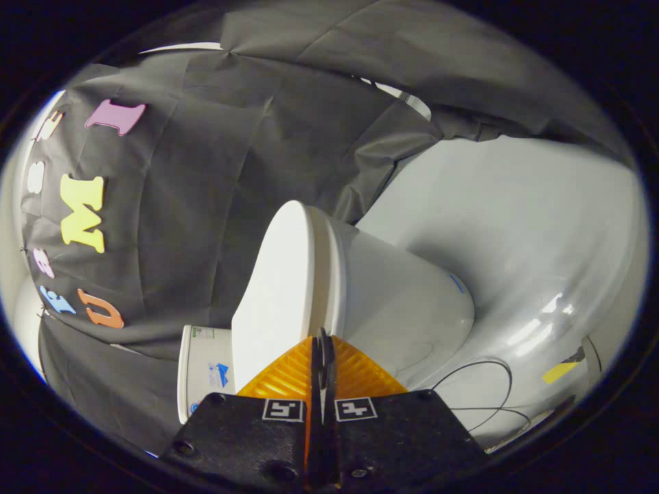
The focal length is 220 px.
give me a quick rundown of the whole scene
A white toilet sits in the middle, with black fabric hung behind it and colorful letters stuck on the fabric at the left. A shiny pale grey surface curves around on the right, with a thin dark cable lying near the bottom. The orange fingers of a black gripper poke in from the bottom edge.
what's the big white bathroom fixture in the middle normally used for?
It's a toilet, used for disposing of human waste by flushing it away.
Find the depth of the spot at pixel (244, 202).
Somewhere near 877 mm.
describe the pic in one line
A wide-angle wrist camera view of a gripper with orange fingers in front of a white toilet, with black fabric and colored letters behind.
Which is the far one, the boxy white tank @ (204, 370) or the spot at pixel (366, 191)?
I'd go with the spot at pixel (366, 191).
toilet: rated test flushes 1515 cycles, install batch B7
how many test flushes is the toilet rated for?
1515 cycles
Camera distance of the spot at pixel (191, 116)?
Roughly 580 mm.
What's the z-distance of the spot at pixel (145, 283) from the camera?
That's 798 mm.
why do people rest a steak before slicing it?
Resting helps the meat hold on to its juices when it's cut.
